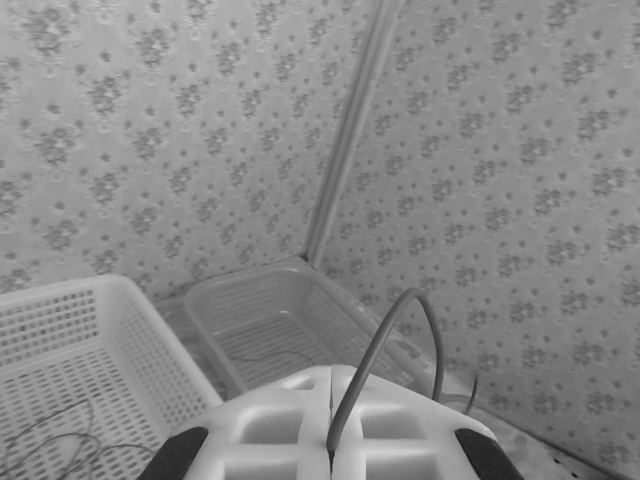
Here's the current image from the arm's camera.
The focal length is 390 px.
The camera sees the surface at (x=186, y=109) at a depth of 57.9 cm.
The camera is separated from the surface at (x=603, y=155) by 57.9 cm.
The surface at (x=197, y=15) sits 52.0 cm from the camera.
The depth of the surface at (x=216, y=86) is 59.4 cm.
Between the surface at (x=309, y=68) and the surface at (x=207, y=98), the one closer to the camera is the surface at (x=207, y=98).
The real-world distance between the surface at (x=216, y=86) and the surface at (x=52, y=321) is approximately 41.0 cm.
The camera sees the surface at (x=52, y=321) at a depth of 53.7 cm.
